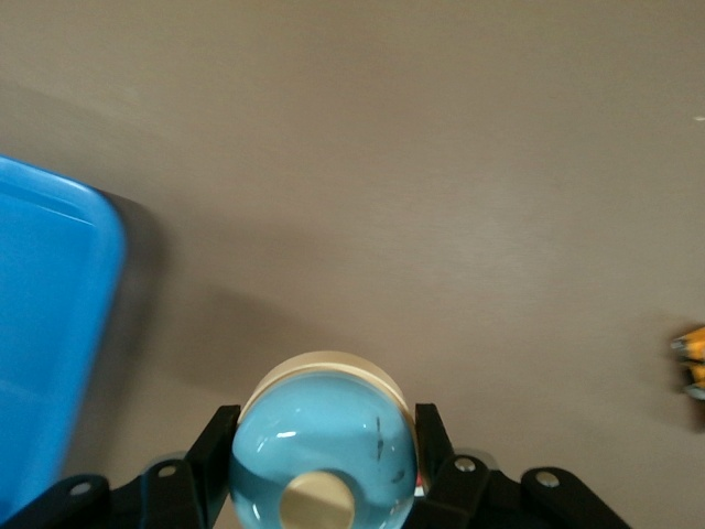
the light blue bell at pixel (329,435) depth (from camera): 4.7 in
3D distance between the light blue bell at pixel (329,435) and pixel (241,432): 1.1 in
farther target (pixel (308,412), pixel (640,308)): pixel (640,308)
